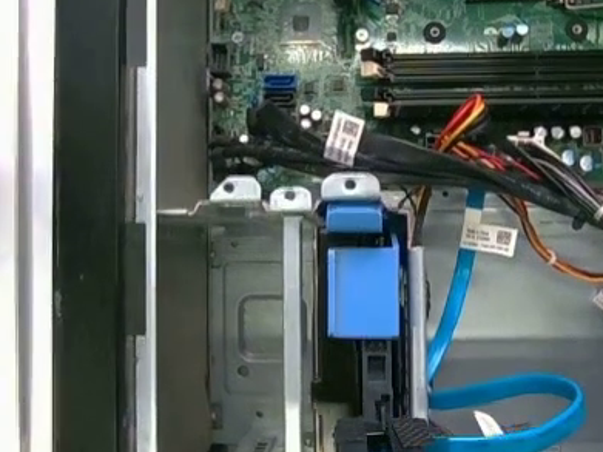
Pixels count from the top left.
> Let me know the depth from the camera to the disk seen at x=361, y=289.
18.0cm
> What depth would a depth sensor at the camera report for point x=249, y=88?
32.6cm
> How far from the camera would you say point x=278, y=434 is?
32.9cm
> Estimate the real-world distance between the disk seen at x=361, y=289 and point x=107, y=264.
7.2cm
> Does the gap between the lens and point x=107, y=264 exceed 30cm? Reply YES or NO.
NO
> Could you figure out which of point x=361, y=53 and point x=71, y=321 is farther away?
point x=361, y=53
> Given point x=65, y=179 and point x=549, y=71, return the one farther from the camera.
point x=549, y=71
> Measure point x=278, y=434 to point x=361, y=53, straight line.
20.4cm
